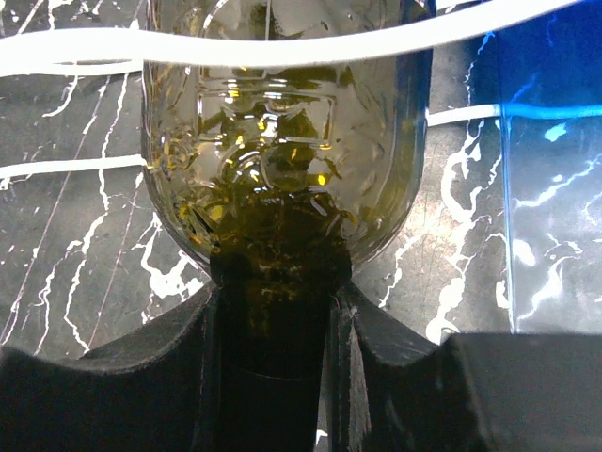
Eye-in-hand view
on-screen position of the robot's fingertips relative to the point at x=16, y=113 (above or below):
Below.
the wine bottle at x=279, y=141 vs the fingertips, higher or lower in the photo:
Higher.
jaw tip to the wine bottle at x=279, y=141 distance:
0.081 m.
